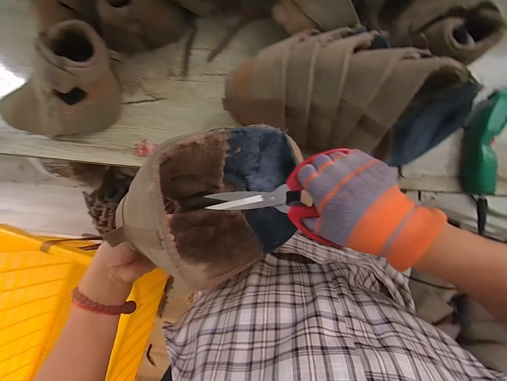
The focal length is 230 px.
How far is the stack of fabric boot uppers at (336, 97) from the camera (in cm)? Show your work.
Edge pixels: (227, 77), (471, 110)
Physical size ≈ 39.5 cm
Size in the image = √((471 - 227)² + (110 - 77)²) = 246 px
Distance = focal length · physical size / size in the image = 230 · 39.5 / 246 = 36.9 cm
